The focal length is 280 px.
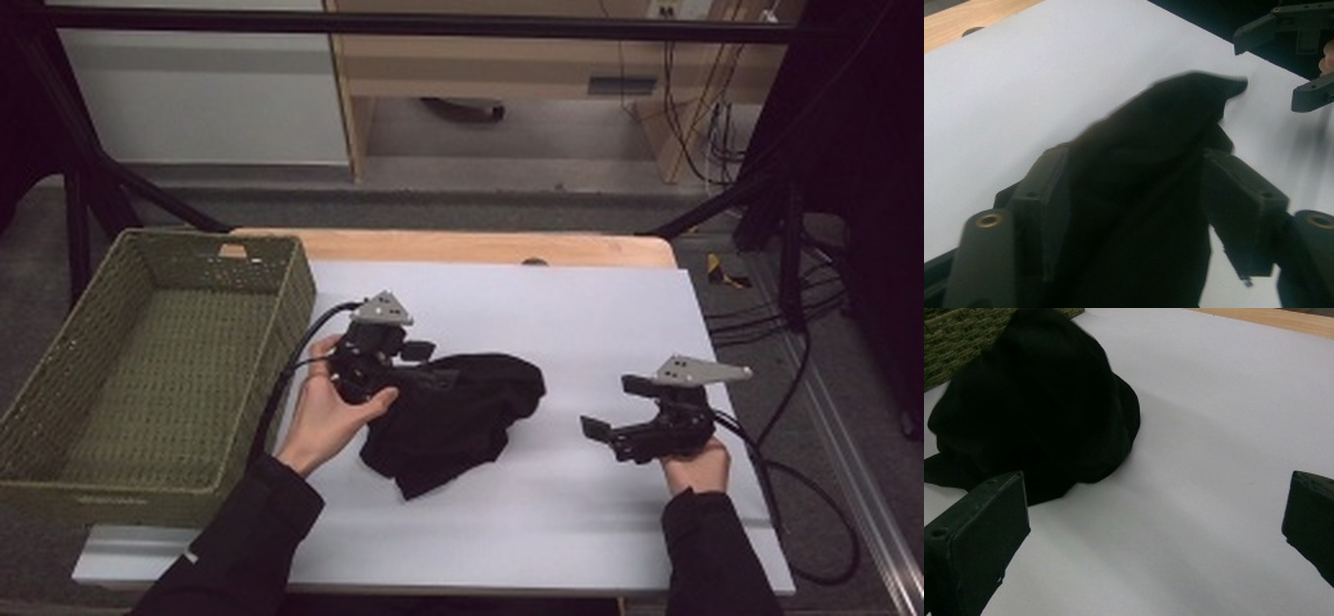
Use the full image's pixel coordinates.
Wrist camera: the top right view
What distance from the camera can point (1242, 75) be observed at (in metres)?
0.406

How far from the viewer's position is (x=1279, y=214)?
0.072 meters

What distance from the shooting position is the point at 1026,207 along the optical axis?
7.0 cm

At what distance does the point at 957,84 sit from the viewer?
0.944ft

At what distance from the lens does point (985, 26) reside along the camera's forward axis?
1.252 feet

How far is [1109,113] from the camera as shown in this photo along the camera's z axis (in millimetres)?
309

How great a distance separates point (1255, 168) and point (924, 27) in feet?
1.491

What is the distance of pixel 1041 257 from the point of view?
0.069 m

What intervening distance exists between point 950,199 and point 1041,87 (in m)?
0.154

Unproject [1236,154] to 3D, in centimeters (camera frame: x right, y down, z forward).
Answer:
(11.6, 0.1, 31.4)

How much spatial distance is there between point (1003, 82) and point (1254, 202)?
11.87 inches

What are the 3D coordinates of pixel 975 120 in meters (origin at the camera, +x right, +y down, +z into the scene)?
(-0.154, -0.034, 0.267)

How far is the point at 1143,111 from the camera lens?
324 mm

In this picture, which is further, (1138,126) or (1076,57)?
(1076,57)

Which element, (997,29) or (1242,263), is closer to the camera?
(1242,263)

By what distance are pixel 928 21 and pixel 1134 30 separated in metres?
0.292

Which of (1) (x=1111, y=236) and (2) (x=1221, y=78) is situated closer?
(1) (x=1111, y=236)
